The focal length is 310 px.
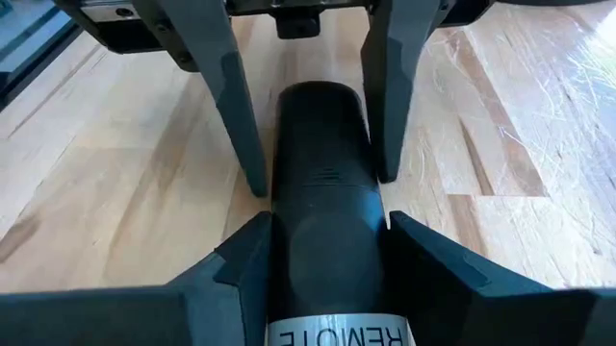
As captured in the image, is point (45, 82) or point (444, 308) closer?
point (444, 308)

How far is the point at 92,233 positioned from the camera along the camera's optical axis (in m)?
0.118

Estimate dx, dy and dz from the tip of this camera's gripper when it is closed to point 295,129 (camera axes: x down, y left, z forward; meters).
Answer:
(-0.035, 0.015, 0.012)

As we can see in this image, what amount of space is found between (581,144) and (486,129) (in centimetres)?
4.2

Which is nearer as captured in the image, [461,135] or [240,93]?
[240,93]

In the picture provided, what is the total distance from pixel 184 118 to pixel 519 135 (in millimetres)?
163

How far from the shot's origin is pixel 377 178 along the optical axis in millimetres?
118

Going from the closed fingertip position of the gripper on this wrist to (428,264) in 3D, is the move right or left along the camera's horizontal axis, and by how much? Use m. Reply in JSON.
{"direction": "right", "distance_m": 0.019}

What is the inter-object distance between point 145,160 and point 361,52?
0.109 meters

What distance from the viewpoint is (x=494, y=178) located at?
132mm

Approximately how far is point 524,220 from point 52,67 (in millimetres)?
257

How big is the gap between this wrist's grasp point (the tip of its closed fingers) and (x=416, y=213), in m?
0.034

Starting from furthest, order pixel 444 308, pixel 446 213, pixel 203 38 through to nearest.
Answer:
1. pixel 446 213
2. pixel 203 38
3. pixel 444 308

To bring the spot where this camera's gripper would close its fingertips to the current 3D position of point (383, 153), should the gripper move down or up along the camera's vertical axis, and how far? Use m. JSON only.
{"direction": "up", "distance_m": 0.026}

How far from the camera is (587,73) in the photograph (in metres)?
0.177

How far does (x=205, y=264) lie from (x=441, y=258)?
2.09 inches

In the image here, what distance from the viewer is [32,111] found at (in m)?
0.162

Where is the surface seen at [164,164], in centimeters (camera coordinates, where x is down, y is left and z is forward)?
(-0.4, 6.4, 13.9)

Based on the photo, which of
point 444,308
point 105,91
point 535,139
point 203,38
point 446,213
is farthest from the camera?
point 105,91

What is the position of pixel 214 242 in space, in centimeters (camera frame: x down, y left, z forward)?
(2.6, 3.4, 11.6)

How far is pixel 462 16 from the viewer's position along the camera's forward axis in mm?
153

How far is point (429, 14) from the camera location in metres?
0.107

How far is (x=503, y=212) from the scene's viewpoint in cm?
12.2

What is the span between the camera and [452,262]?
0.226ft

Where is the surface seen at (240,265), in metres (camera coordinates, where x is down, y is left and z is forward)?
(0.020, 0.015, 0.069)

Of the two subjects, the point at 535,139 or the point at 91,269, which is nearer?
the point at 91,269

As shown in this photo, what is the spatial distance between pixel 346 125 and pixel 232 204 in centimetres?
5.5
